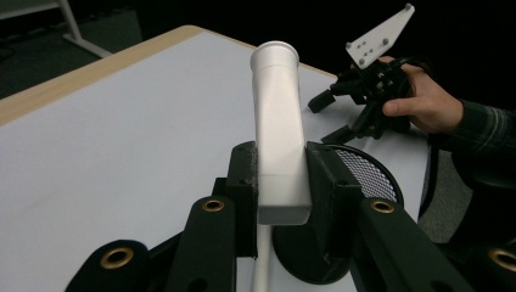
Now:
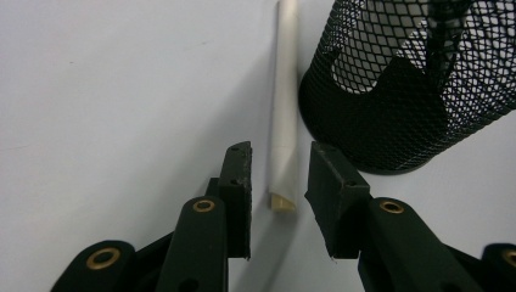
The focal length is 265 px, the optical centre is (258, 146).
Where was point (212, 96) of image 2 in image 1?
hidden
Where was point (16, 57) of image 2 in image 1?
[122, 207]
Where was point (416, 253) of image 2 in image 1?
on the gripper
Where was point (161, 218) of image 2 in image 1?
out of view
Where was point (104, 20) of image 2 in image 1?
[168, 184]
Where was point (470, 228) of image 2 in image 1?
out of view
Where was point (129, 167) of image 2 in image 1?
hidden
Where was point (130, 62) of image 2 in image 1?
[181, 211]
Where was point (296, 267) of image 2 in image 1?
out of view
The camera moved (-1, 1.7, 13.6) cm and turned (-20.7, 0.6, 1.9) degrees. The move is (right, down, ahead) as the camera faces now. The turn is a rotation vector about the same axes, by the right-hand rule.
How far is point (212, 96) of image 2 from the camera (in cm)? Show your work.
Match in image 1: hidden, so can't triangulate
Depth by eye ≈ 14.8 cm
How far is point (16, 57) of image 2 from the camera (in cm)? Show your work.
Match in image 1: (122, 207)
Lens distortion: small
Without the rotation = (122, 207) rotated by (20.7, -0.6, -1.9) degrees = (122, 115)
Disparity in x = 122 - 16 = 106 px
Pixels from centre = 122 - 258 = -136 px
Depth = (focal length * move right - pixels from centre * move ahead) / disparity = (265 * (-1) - (-136) * 13.6) / 106 = (-265 - (-1849.6)) / 106 = 1584.6 / 106 = 14.9 cm
